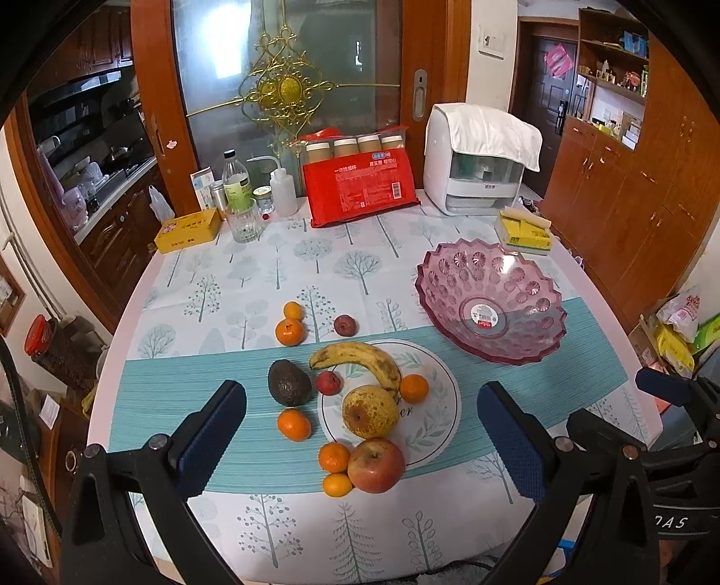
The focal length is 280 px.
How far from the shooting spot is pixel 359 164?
58.7cm

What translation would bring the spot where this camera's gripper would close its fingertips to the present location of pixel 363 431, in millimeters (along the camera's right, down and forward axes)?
(7, 114, 173)

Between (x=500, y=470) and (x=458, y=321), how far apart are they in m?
0.258

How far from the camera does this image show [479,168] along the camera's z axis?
0.588m

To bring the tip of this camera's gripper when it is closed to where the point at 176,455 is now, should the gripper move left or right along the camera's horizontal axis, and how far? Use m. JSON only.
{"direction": "left", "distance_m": 0.055}

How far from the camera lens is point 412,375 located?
1.205 ft

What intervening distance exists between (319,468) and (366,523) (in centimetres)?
9.5

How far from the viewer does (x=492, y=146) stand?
0.511 meters

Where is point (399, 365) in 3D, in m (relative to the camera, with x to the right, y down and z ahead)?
(0.063, 0.091, 0.409)

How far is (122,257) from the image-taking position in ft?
3.777

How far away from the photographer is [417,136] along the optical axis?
67.6 centimetres

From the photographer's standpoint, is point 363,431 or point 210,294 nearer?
point 363,431

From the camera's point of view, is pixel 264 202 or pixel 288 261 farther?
pixel 264 202

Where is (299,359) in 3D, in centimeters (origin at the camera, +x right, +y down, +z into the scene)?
(-9.2, 8.4, 41.8)

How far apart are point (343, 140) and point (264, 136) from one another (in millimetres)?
255

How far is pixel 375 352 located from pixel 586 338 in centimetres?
44.2

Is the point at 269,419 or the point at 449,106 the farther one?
the point at 449,106

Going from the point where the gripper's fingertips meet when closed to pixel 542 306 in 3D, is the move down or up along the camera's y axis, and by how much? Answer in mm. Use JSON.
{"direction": "up", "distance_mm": 33}

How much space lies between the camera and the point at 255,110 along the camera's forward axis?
1.888ft

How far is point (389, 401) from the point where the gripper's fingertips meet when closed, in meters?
0.208

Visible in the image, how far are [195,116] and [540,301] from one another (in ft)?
3.115

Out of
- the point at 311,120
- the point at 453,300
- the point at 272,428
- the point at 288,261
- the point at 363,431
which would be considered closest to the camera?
the point at 363,431

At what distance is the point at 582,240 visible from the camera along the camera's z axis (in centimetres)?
160.3

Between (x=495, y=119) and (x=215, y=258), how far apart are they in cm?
76.0

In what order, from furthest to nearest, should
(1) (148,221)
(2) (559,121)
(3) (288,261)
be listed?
1. (2) (559,121)
2. (1) (148,221)
3. (3) (288,261)

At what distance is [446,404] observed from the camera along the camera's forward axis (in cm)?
36.5

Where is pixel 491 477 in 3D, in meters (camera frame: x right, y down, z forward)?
(0.179, 0.231, 0.287)
